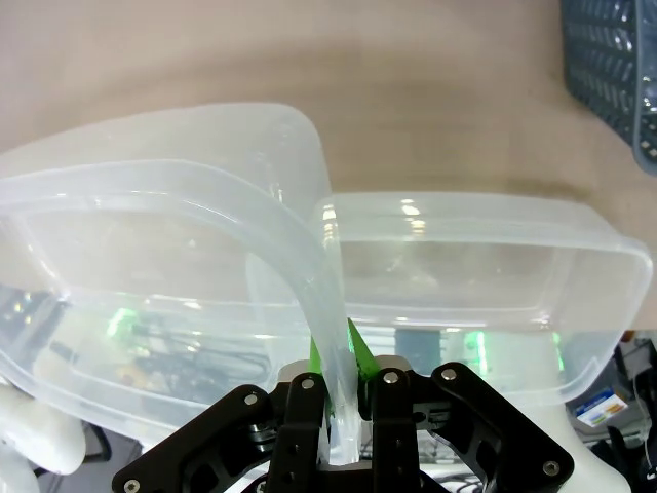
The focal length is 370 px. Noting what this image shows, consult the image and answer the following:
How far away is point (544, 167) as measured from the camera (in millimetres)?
284

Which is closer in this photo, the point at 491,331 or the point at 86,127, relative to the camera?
the point at 86,127

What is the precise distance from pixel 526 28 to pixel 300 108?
0.196m

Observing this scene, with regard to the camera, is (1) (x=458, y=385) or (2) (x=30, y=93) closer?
(1) (x=458, y=385)

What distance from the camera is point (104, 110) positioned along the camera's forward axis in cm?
30.9

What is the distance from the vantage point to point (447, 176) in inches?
12.05

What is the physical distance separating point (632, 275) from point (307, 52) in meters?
0.317

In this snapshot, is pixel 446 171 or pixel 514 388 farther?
pixel 514 388

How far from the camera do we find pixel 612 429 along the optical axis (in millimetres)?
1861

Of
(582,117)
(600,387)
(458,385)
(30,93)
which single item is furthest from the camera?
(600,387)

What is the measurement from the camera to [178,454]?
7.8cm

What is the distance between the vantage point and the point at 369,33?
0.246 m

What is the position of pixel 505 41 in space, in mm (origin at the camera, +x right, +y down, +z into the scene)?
(135, -162, 230)

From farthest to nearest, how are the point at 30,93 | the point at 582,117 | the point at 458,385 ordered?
the point at 30,93 → the point at 582,117 → the point at 458,385

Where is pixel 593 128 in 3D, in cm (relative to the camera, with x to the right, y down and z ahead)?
(23.0, -10.8, 25.2)

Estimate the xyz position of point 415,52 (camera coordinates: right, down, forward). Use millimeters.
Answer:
(65, -152, 250)

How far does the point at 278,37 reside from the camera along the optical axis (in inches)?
10.09

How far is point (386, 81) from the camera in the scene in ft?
0.877

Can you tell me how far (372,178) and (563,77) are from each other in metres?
0.189

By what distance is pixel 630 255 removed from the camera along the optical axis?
22.2 cm

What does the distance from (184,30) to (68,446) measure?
61.9 cm

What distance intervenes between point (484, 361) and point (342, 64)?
1.103ft

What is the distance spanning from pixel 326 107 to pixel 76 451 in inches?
25.15
